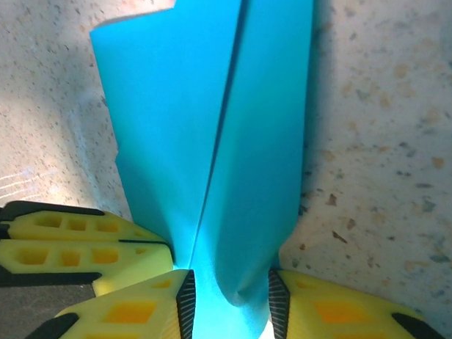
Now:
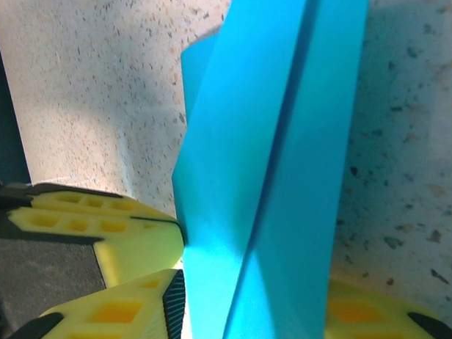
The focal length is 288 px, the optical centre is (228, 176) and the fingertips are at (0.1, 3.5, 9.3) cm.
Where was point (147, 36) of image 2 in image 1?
[57, 13]
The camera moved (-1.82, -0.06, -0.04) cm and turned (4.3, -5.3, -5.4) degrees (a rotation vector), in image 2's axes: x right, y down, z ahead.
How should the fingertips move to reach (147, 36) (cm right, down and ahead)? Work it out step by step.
Match in image 1: (57, 13)
Lens distortion: small
With the camera's turn undone = (57, 13) rotated by (-4.3, 5.3, 5.4) degrees = (110, 34)
Shift in x = 110 - 147 = -37 px
Pixels from centre = 110 - 228 = -118 px
Depth = (focal length * move right - pixels from centre * move ahead) / shift = (288 * (-1.82) - (-118) * (-0.04)) / (-37) = (-524.16 - 4.72) / (-37) = -528.88 / (-37) = 14.3 cm
Right of the camera = (x - centre x) * depth / focal length = (147 - 228) * 14.3 / 288 = -4.0 cm
Down from the camera = (y - centre y) * depth / focal length = (36 - 176) * 14.3 / 288 = -7.0 cm
Offset = (right, down, depth) - fingertips = (-4.0, -7.0, 14.3) - (0.1, 3.5, 9.3) = (-4.1, -10.5, 5.0) cm
If I closed now, would that point be between the fingertips? no
